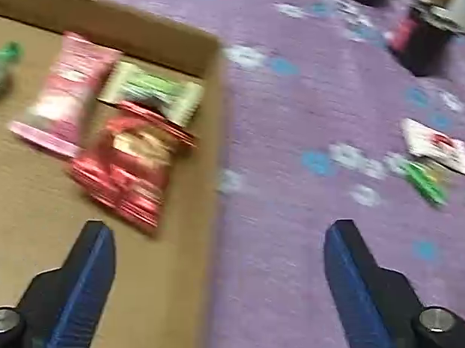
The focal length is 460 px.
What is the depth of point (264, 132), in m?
0.314
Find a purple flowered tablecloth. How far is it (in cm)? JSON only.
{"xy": [302, 84], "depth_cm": 35.8}
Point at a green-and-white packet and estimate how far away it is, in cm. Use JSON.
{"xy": [152, 91], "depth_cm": 27.5}
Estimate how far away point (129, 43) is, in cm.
30.5
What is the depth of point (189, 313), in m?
0.188
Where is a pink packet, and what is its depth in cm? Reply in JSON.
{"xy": [71, 99], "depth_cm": 25.2}
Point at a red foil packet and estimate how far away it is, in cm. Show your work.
Pixel: (133, 170)
Opposite edges: (93, 137), (169, 183)
Apparent size = √((169 - 93)² + (183 - 137)²) = 89 px
Real size ≈ 4.8 cm
Depth = focal length · real size / apparent size = 460 · 4.8 / 89 = 24.8 cm
